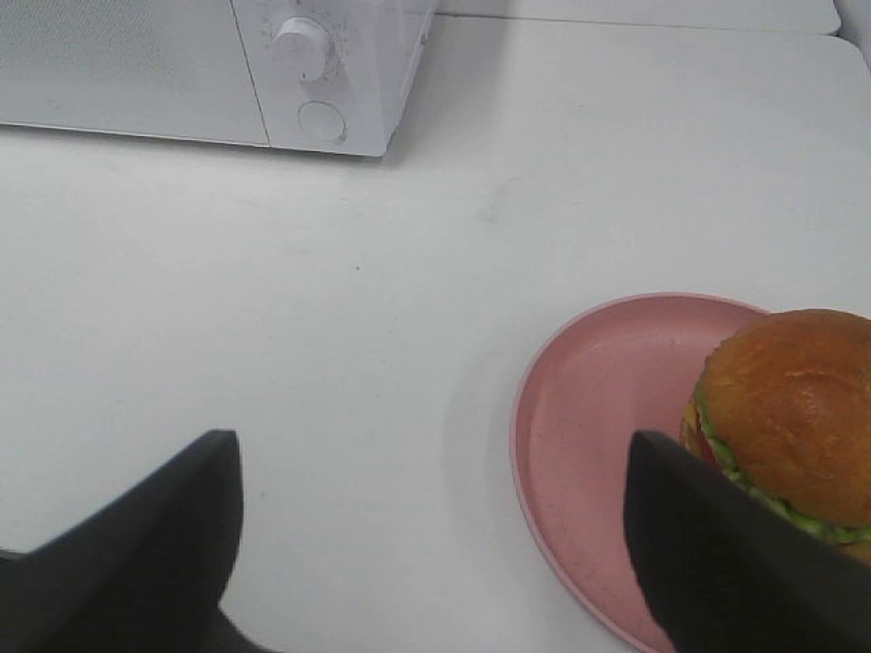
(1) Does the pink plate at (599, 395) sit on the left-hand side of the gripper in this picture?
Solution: no
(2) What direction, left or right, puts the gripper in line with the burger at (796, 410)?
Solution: Hmm, right.
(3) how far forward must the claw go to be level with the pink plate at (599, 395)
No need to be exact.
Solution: Roughly 25 cm ahead of the tips.
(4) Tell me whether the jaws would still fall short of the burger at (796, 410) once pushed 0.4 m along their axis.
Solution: no
